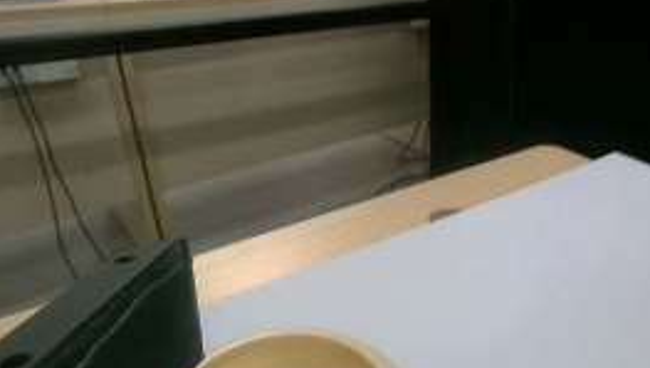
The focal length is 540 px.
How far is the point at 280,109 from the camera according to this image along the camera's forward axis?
165.8 centimetres

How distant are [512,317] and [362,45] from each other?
147.8cm

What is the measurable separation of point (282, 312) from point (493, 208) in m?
0.24

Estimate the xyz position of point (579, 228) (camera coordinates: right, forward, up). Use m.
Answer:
(0.236, 0.469, -0.041)

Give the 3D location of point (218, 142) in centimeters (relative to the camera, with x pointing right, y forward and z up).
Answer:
(-29.3, 158.3, 11.6)

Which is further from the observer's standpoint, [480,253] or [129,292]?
[480,253]

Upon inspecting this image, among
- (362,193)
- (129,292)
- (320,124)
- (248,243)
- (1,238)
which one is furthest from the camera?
(362,193)

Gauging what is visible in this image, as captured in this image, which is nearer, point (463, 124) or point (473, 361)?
point (473, 361)

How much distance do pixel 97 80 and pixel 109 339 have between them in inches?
55.14

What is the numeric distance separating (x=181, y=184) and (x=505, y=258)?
126.4 centimetres

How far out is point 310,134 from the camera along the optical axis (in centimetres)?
174.6

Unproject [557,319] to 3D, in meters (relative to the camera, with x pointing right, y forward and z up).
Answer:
(0.165, 0.359, -0.097)

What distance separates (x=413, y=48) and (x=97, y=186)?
1.08m

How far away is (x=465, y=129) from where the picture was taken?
5.070 ft

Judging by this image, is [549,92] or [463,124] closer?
[549,92]

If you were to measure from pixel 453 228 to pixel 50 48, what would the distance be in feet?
2.49

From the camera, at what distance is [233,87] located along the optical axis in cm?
155.4

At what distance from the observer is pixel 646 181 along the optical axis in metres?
0.55

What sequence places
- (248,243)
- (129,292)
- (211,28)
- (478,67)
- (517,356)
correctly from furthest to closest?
(478,67) > (211,28) > (248,243) > (517,356) > (129,292)

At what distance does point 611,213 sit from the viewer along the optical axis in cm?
49.0

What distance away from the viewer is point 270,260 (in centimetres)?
48.5

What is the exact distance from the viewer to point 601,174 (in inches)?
22.44

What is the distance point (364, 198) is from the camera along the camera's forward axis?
2033mm
